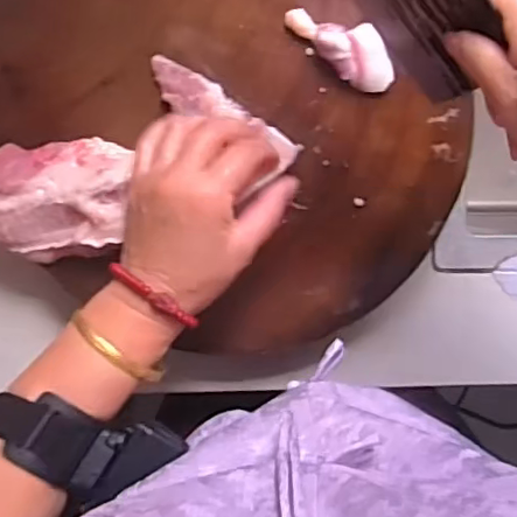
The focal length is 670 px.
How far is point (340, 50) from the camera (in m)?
0.45
